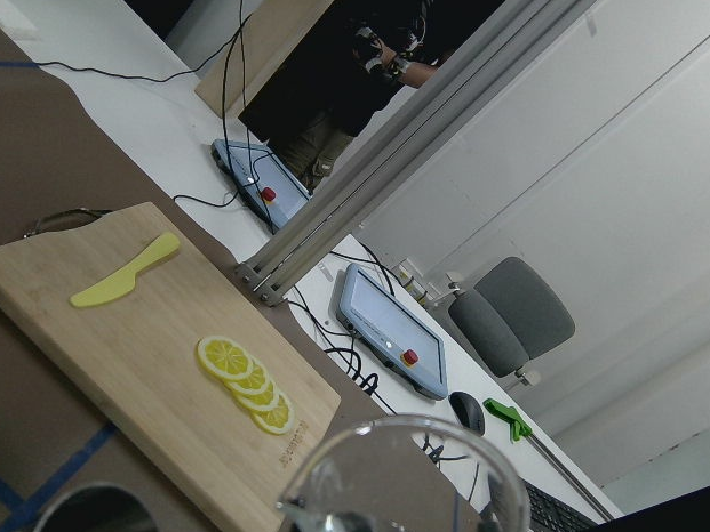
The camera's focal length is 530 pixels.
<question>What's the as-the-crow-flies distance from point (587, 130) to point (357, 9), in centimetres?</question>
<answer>about 143.7 centimetres</answer>
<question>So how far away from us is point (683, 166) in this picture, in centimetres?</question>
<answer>about 226.3 centimetres</answer>
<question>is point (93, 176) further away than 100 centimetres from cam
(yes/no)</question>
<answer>no</answer>
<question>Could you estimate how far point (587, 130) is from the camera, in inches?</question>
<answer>about 90.4 inches</answer>
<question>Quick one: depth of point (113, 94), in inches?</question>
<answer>about 38.5 inches</answer>
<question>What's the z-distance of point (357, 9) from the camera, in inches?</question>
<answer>about 49.9 inches</answer>
